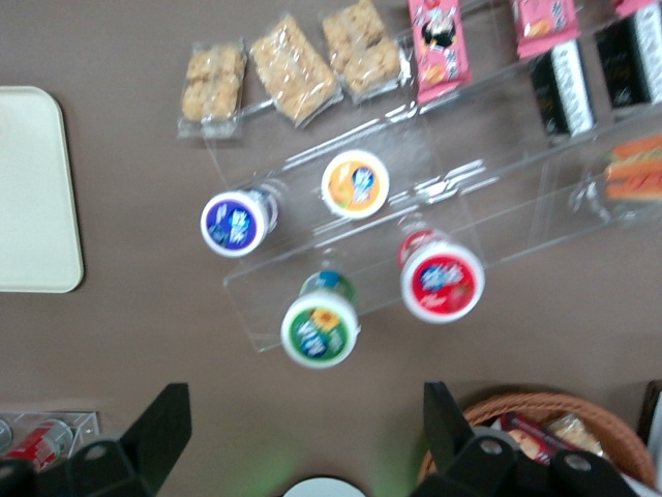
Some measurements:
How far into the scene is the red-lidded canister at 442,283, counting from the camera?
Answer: 277 mm
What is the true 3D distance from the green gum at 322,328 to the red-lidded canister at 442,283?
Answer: 91 mm
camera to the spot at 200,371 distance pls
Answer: 565 mm
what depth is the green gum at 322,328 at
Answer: 290 mm
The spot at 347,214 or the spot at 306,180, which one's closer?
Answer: The spot at 347,214
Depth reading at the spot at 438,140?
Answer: 477 mm
